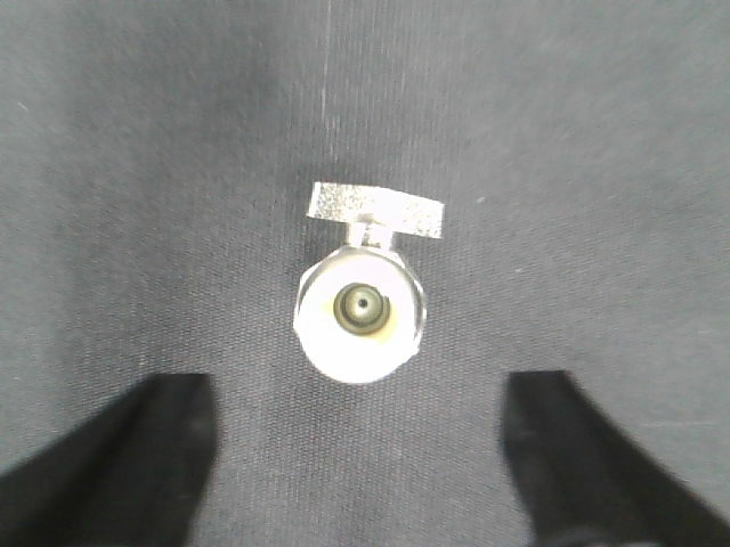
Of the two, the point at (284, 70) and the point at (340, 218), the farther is the point at (284, 70).
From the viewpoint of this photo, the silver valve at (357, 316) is 176 mm away.
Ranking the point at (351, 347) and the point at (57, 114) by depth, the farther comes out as the point at (57, 114).
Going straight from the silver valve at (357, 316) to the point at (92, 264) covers 134 mm.
